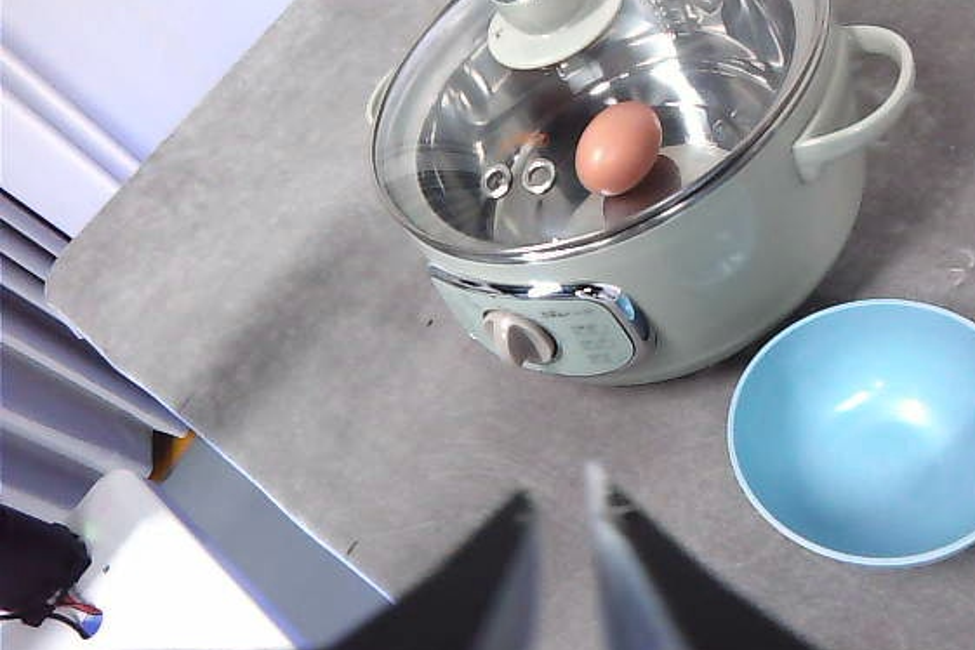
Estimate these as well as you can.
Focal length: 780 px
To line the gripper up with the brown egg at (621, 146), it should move 29 mm to the right and 22 mm up.
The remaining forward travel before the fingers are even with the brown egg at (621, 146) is 321 mm.
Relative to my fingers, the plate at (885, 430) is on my right.
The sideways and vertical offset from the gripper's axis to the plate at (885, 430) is 147 mm to the right and 94 mm down.
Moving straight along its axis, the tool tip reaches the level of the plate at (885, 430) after 212 mm.
